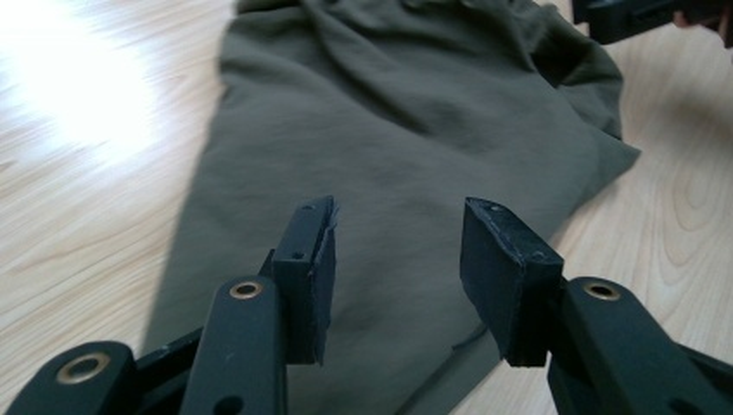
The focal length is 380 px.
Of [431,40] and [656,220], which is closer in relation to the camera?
[656,220]

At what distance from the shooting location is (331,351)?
0.426 feet

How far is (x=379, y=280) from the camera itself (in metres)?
0.151

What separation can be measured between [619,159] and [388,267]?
0.573 feet

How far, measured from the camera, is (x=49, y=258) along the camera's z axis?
0.160 metres

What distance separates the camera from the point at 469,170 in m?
0.192

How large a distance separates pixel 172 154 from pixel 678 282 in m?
0.275

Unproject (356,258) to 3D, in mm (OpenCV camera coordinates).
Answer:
(-4, 21, 159)

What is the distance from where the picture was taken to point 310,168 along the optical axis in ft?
0.654

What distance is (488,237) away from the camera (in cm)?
8.1

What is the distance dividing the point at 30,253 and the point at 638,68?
16.34 inches

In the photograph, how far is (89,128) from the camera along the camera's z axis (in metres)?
0.201

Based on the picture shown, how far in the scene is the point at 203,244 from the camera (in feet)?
0.562

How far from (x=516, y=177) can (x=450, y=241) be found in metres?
0.074

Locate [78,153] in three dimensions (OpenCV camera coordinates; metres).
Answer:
(-0.149, -0.028, 0.192)

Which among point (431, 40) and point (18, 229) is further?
point (431, 40)

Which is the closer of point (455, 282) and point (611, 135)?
point (455, 282)

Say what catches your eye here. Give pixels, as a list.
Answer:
- olive-green garment [415, 130]
